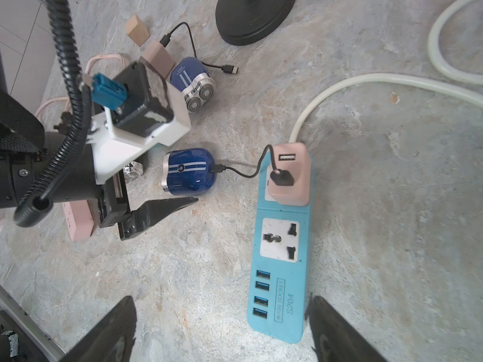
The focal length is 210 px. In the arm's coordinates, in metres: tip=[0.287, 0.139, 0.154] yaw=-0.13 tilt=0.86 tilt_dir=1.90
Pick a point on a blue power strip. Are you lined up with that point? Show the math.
Blue power strip: at (280, 278)
Going straight down, the gripper lands at: (280, 278)
Error right in the image ≈ 0.000 m
Error up in the image ≈ -0.001 m
Image right, in the arm's axes = (cos(yaw), sin(yaw)) = (cos(-0.13), sin(-0.13)) = (0.992, -0.130)
Image up, in the arm's axes = (-sin(yaw), cos(yaw)) = (0.130, 0.992)
Move = error right × image right + error up × image up = 0.000 × (0.992, -0.130) + (-0.001) × (0.130, 0.992) = (0.000, -0.001) m
New position = tip + move = (0.287, 0.139) + (0.000, -0.001) = (0.287, 0.138) m
Distance to move = √(0.000² + (-0.001)²) = 0.001 m
Lined up (within 0.02 m)? 0.001 < 0.02, so yes
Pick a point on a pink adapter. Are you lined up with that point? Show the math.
Pink adapter: at (300, 190)
Going straight down, the gripper lands at: (280, 278)
Error right in the image ≈ 0.030 m
Error up in the image ≈ 0.061 m
Image right, in the arm's axes = (cos(yaw), sin(yaw)) = (cos(-0.13), sin(-0.13)) = (0.992, -0.130)
Image up, in the arm's axes = (-sin(yaw), cos(yaw)) = (0.130, 0.992)
Move = error right × image right + error up × image up = 0.030 × (0.992, -0.130) + 0.061 × (0.130, 0.992) = (0.038, 0.057) m
New position = tip + move = (0.287, 0.139) + (0.038, 0.057) = (0.325, 0.196) m
Distance to move = √(0.038² + 0.057²) = 0.069 m
Lined up (within 0.02 m)? 0.069 ≥ 0.02, so no
